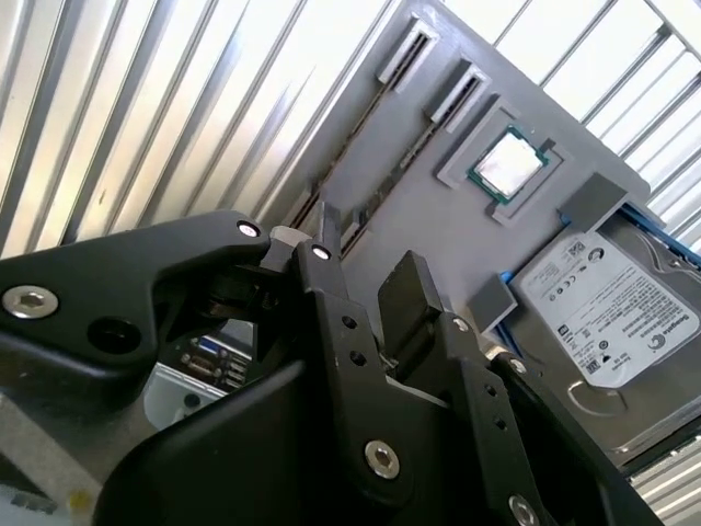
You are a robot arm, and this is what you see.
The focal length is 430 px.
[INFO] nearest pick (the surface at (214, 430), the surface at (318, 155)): The surface at (214, 430).
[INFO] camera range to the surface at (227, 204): 29.1 centimeters.
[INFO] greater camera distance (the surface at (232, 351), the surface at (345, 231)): The surface at (232, 351).
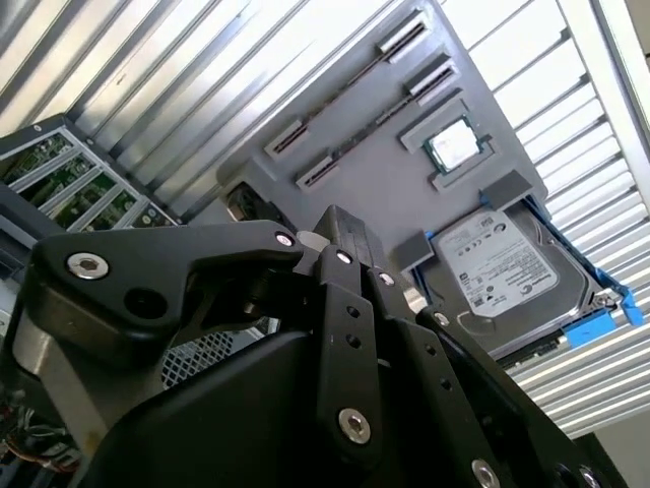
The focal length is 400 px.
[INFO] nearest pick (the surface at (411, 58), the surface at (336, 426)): The surface at (336, 426).
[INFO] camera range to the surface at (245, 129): 32.7 centimeters.
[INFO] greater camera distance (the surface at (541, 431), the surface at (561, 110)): The surface at (561, 110).
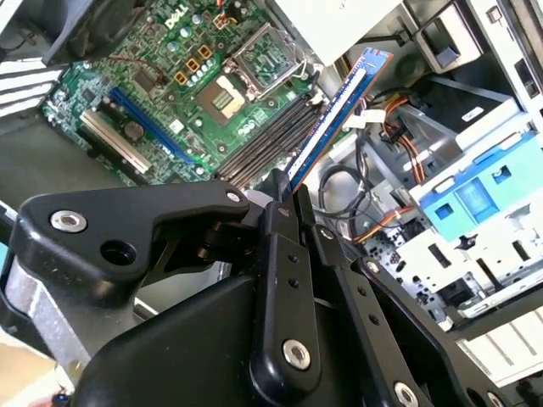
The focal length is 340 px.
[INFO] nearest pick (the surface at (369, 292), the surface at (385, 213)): The surface at (369, 292).
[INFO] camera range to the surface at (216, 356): 6.3 centimeters.
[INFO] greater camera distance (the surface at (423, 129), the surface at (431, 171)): The surface at (431, 171).
